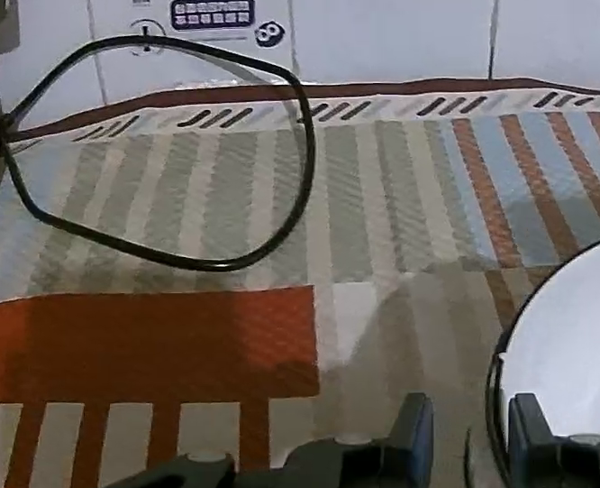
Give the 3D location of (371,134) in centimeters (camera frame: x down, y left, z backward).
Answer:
(-7.4, -4.7, -45.1)

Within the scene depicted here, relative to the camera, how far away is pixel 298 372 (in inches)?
11.97

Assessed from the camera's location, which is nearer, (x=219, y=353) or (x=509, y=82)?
(x=219, y=353)

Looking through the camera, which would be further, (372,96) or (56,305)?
(372,96)

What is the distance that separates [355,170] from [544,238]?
0.422 feet

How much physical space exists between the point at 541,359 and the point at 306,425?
4.86 inches

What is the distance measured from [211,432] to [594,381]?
163 mm

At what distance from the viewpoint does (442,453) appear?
0.855ft

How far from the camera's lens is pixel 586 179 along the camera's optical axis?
391 millimetres

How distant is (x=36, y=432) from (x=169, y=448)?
0.067 m

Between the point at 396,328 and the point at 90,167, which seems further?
the point at 90,167

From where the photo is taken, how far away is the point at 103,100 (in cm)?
50.9

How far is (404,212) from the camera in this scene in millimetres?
384

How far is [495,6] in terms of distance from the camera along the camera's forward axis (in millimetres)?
461

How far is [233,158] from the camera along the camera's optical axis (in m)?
0.439

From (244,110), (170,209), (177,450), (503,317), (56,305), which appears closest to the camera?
(177,450)

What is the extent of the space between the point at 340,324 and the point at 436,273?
0.059m

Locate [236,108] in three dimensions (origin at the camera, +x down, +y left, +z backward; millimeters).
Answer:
(-97, 48, -484)

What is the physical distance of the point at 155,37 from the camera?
47.8 centimetres

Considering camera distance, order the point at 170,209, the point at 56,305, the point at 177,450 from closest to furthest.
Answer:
the point at 177,450, the point at 56,305, the point at 170,209

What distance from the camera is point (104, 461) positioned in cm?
27.3

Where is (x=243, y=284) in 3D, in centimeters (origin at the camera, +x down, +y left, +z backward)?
(2.1, 3.0, -35.2)

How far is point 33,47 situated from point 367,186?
28.8cm
